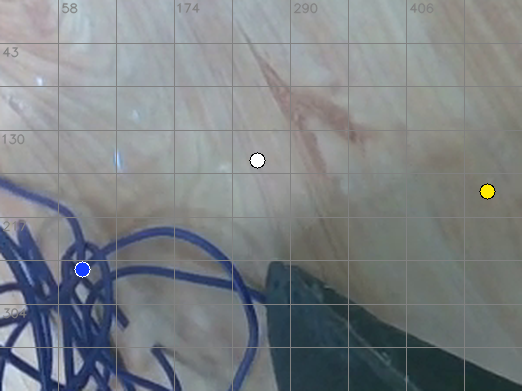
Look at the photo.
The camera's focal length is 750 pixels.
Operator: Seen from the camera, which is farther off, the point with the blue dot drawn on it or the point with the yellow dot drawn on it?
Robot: The point with the blue dot drawn on it is the more distant one.
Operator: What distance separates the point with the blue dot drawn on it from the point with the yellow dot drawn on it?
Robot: I get 88 millimeters.
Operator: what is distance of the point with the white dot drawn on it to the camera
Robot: Roughly 150 millimeters.
